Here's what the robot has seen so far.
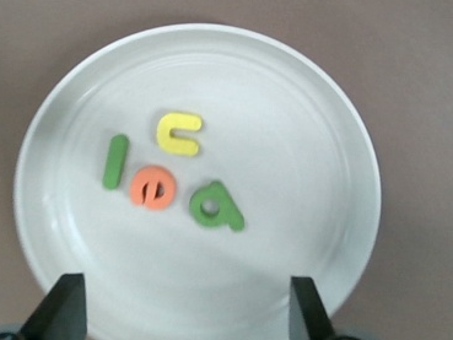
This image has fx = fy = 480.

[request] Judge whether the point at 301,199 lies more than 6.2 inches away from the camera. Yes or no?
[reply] yes
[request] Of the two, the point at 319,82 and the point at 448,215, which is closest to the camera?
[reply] the point at 319,82
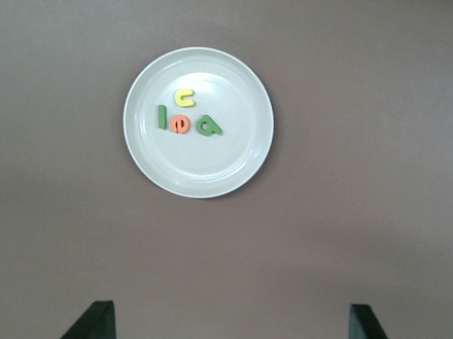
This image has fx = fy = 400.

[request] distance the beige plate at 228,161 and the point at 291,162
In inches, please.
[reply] 3 inches
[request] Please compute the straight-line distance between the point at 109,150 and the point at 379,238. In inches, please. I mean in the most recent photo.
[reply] 16 inches
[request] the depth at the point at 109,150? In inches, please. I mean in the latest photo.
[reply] 23 inches
